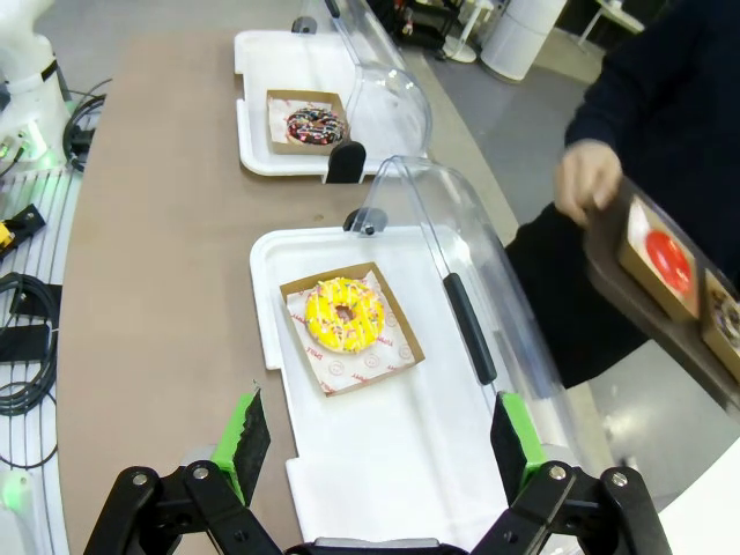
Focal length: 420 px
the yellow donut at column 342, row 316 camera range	48.1 centimetres
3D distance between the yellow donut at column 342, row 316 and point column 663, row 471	207.3 centimetres
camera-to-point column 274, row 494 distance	39.0 centimetres
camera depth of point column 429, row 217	39.2 centimetres
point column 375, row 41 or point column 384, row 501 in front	point column 384, row 501
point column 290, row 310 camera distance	48.1 centimetres
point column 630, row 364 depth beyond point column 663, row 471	28.9 centimetres
